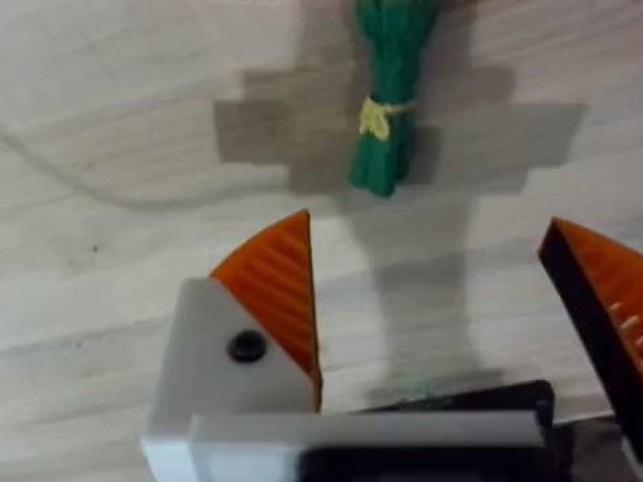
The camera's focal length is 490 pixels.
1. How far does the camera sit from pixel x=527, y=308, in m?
Roughly 0.303 m from the viewpoint.
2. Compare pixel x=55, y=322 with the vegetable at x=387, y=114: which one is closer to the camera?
The vegetable at x=387, y=114, I think.
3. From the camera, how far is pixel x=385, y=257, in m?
Around 0.281 m.
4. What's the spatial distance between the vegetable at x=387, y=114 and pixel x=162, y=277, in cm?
I'd say 15.7 cm.
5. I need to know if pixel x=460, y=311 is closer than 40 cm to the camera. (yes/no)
yes
